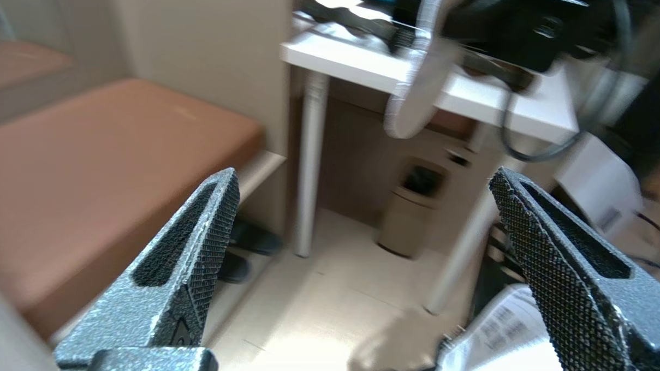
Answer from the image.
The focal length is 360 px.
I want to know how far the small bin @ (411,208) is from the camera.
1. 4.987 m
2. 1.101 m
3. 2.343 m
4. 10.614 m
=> 2
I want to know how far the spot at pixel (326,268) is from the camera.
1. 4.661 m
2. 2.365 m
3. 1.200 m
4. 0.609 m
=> 3
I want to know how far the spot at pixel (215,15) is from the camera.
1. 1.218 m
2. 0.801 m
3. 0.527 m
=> 2
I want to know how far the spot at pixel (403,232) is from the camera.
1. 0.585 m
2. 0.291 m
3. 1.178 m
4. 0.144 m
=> 3
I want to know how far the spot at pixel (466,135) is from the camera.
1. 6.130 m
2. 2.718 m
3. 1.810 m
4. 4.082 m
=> 3
